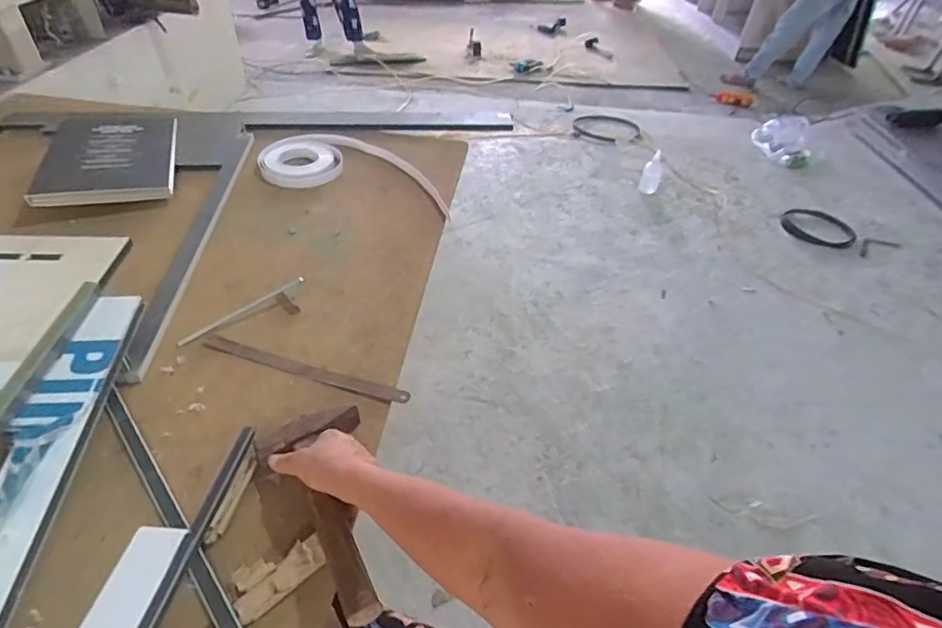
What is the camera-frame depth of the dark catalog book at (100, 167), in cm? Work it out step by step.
Edges: (35, 173), (175, 168)
Actual size parallel to the image plane ~ 28.4 cm
Size in the image = sqrt((175 - 35)**2 + (173 - 168)**2) = 140 px
Focal length ~ 530 px
Distance = focal length * actual size / size in the image = 530 * 28.4 / 140 = 107.5 cm
